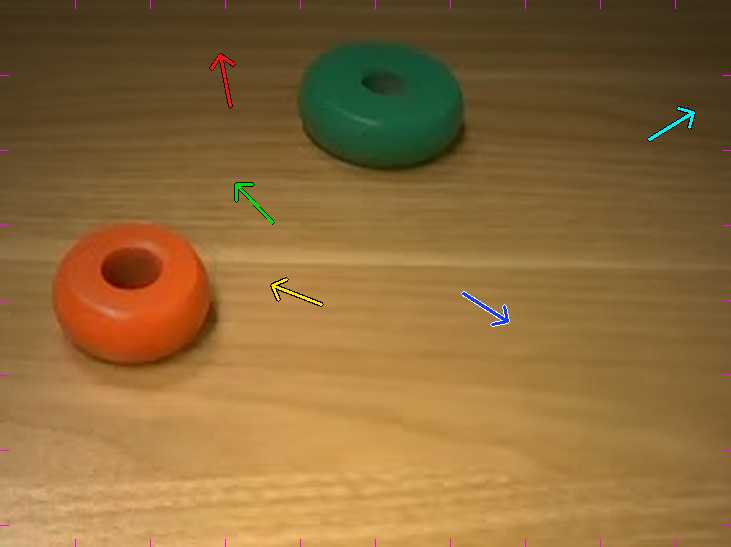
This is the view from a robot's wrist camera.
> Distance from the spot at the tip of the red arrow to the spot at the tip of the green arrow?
My estimate is 8.1 centimetres.
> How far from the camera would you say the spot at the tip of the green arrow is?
Looks like 33.5 centimetres.
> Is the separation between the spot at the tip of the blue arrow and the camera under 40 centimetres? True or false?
true
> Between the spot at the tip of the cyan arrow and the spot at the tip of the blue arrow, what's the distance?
~14.8 centimetres
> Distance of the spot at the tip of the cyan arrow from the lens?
40.2 centimetres or so.
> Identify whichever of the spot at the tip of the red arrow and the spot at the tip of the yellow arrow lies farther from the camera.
The spot at the tip of the red arrow, I'd say.
